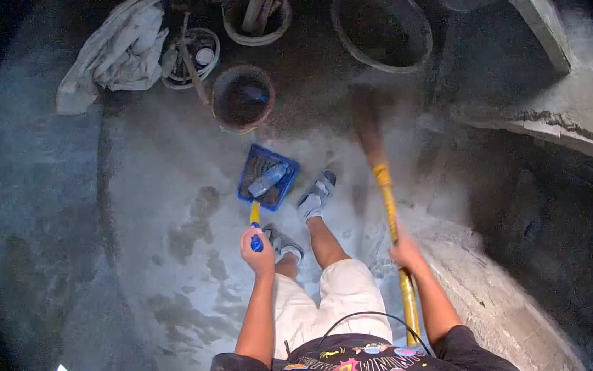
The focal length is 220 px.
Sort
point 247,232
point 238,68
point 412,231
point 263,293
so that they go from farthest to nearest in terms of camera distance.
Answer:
1. point 412,231
2. point 238,68
3. point 247,232
4. point 263,293

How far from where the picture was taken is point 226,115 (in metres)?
0.903

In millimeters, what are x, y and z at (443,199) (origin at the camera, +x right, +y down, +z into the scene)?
(929, 78, 1158)

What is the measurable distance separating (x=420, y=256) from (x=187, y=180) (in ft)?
3.695

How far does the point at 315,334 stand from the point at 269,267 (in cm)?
21.6

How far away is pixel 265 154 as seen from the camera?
108.5cm

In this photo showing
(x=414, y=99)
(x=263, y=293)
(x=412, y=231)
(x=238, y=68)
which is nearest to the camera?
(x=263, y=293)

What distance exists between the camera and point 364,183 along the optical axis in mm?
1156

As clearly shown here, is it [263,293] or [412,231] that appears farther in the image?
[412,231]

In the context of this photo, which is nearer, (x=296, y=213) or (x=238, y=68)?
(x=238, y=68)

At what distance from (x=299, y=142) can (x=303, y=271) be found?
802 mm

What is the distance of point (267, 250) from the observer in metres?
0.540

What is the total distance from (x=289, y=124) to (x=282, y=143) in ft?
0.341

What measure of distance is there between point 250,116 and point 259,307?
2.438 ft

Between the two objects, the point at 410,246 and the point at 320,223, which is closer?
the point at 410,246

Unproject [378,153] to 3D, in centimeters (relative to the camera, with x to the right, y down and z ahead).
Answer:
(44.5, -17.5, 112.0)

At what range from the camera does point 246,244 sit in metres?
0.537

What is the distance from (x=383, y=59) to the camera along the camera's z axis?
94.3 cm

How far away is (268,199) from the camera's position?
1.121 m

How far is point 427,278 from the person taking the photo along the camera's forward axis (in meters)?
0.417

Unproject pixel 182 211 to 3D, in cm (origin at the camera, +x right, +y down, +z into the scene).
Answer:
(-66.9, 14.3, 114.6)

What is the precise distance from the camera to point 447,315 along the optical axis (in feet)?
1.158

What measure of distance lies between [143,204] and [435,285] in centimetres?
143.4
